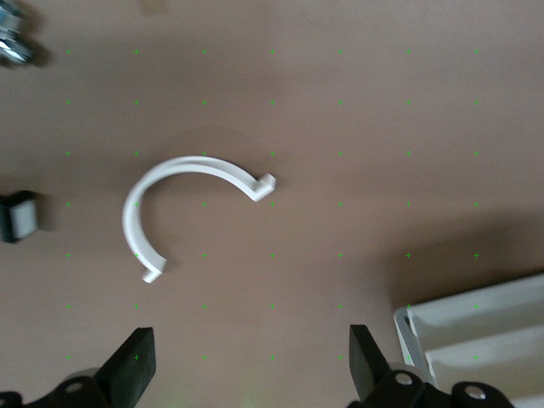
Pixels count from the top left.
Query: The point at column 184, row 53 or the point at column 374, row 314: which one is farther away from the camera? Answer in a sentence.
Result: My answer is the point at column 374, row 314.
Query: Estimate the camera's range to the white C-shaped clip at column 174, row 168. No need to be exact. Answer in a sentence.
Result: It's 33 centimetres away.
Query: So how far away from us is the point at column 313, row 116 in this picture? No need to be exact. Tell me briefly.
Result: 32 centimetres, roughly.
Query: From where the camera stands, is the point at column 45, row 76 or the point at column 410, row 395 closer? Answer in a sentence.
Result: The point at column 410, row 395 is closest.
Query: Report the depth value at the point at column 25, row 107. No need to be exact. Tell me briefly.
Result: About 31 centimetres from the camera.
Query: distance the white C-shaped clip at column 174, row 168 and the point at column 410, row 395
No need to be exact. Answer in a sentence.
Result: That's roughly 29 centimetres.
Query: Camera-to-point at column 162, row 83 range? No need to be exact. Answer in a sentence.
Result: I'd estimate 30 centimetres.
